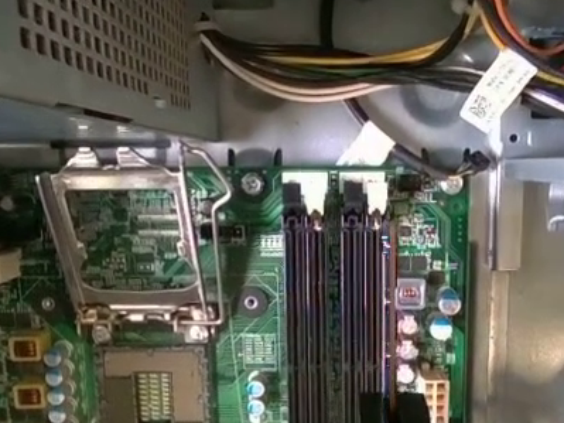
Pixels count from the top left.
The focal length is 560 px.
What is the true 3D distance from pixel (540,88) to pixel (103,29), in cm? Around 14 cm, point to point.
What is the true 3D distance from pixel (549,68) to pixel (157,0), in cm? Around 11 cm, point to point.
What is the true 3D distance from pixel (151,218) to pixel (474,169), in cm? Around 12 cm, point to point.
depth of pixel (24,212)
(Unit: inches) Somewhere near 8 in.
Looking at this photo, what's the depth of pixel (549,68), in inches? 6 in or so.
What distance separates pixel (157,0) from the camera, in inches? Close to 6 in.
